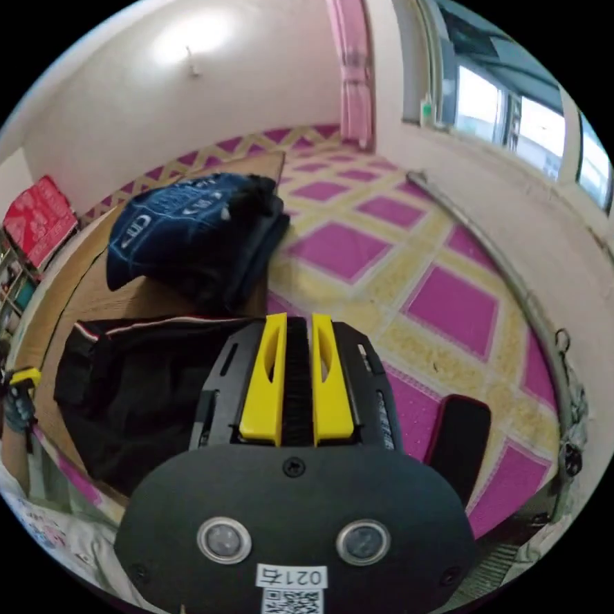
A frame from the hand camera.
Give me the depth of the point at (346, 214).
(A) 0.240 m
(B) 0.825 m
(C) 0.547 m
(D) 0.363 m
C
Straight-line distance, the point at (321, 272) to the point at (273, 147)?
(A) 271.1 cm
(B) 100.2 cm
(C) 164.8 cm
C
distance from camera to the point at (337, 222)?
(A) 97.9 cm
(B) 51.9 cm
B
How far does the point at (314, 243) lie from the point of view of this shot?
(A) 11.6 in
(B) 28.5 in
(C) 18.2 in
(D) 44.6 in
C
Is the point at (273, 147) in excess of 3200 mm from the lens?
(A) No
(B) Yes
A
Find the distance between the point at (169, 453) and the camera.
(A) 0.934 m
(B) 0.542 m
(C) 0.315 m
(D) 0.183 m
D
